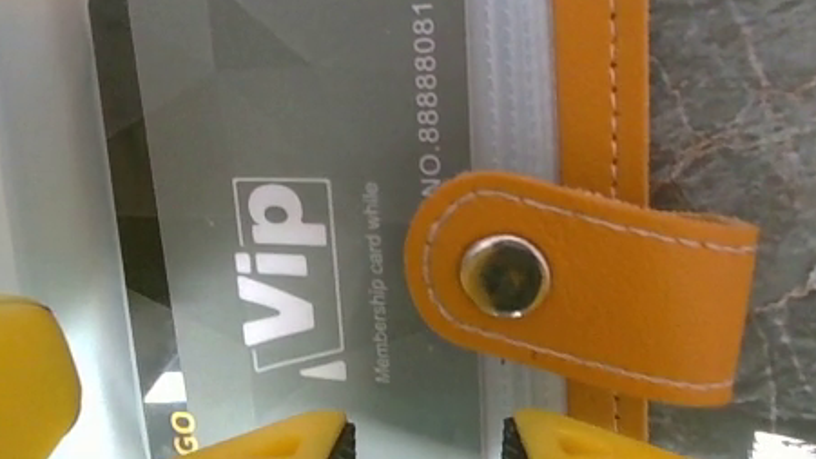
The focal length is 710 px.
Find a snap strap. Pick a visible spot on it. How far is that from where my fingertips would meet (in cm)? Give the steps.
Where the fingertips would meet: pixel (429, 440), depth: about 9.3 cm
Snap strap: pixel (564, 280), depth: about 8.1 cm
Forward = object depth - fingertip depth = 8.1 - 9.3 = -1.2 cm
Right of the fingertips: about 1.5 cm
Down from the fingertips: about -2.3 cm
Straight-line distance = sqrt(forward^2 + right^2 + down^2) = sqrt((-1.2)^2 + 1.5^2 + (-2.3)^2) = 3.0 cm
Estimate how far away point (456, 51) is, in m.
0.09
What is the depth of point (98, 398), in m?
0.12
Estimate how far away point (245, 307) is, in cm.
10.4
